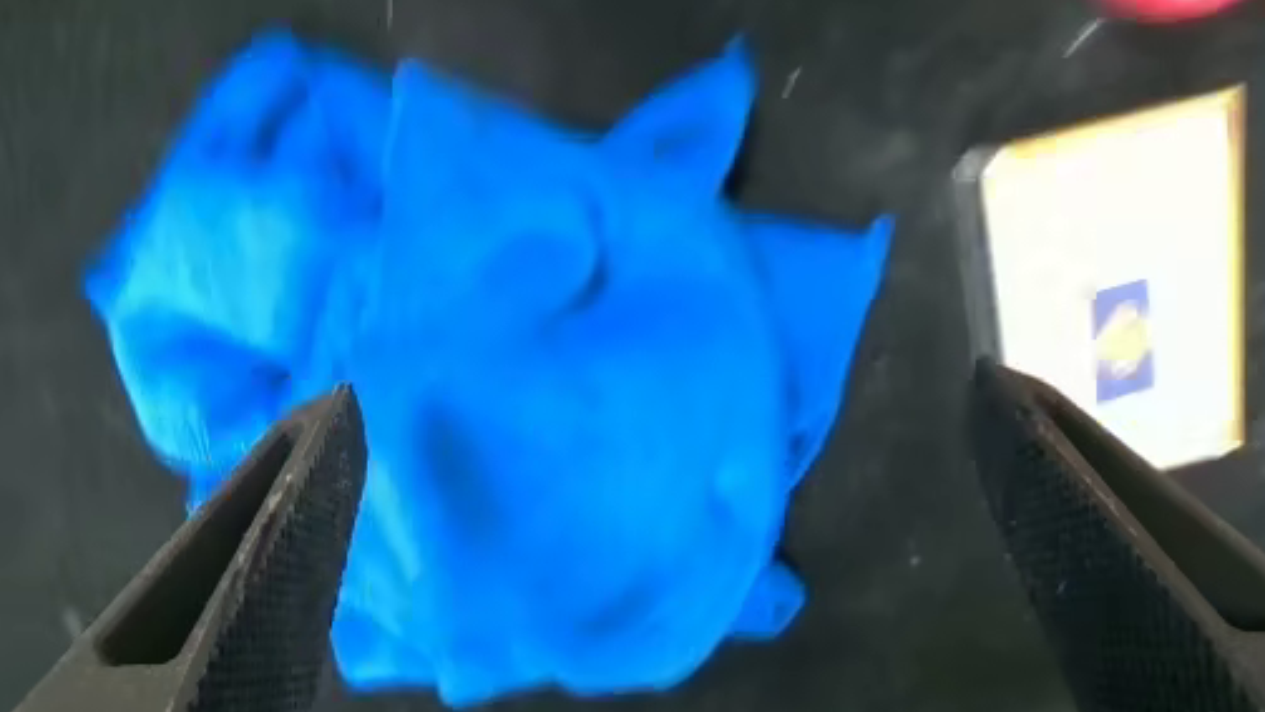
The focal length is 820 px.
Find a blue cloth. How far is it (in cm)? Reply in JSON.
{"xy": [582, 328], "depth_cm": 16.0}
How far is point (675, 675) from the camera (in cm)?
23.0
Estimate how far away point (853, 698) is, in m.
0.26
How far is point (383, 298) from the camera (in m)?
0.15
